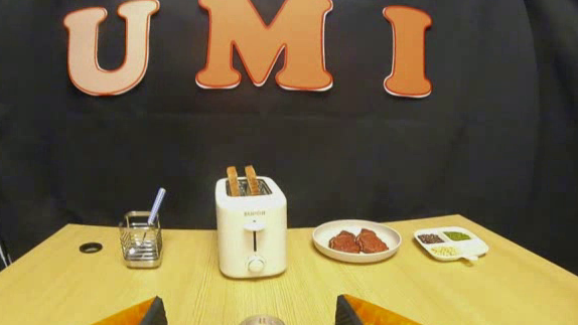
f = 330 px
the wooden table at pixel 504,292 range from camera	45 cm.
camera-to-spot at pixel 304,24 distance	79 cm.
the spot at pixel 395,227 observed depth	79 cm.
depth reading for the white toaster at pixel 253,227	53 cm.
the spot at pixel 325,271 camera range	58 cm.
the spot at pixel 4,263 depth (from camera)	69 cm.
